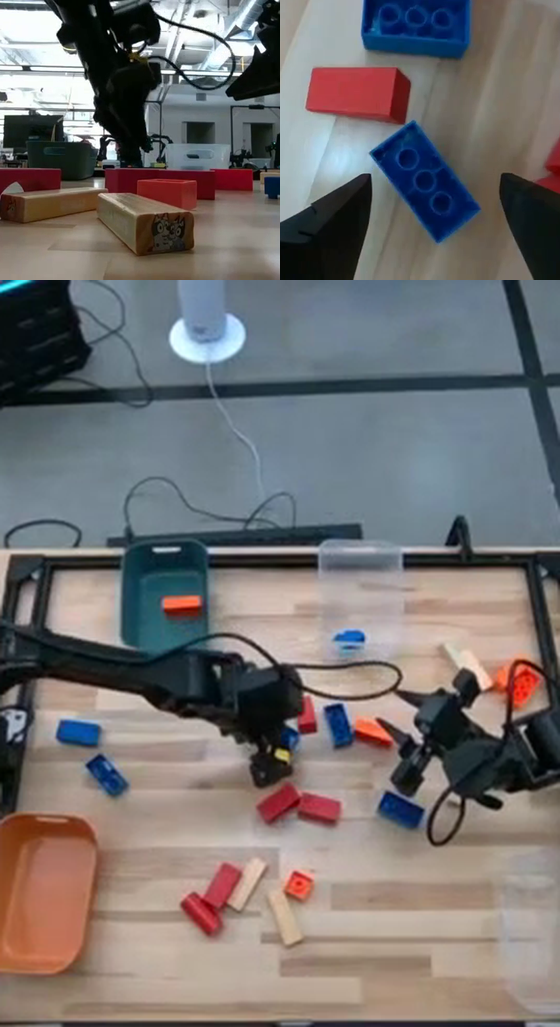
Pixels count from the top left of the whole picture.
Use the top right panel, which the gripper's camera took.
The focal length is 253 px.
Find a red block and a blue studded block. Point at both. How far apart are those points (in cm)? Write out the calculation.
Red block: at (358, 94), depth ≈ 14.9 cm
Blue studded block: at (424, 180), depth ≈ 14.5 cm
Difference across the image ≈ 6.4 cm
Depth difference = 14.9 - 14.5 = 0.4 cm
Straight-line distance = √(difference across the image² + depth difference²) = √(6.4² + 0.4²) = 6.4 cm
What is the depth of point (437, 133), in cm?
16.8
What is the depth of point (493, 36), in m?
0.176
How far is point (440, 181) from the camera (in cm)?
14.6
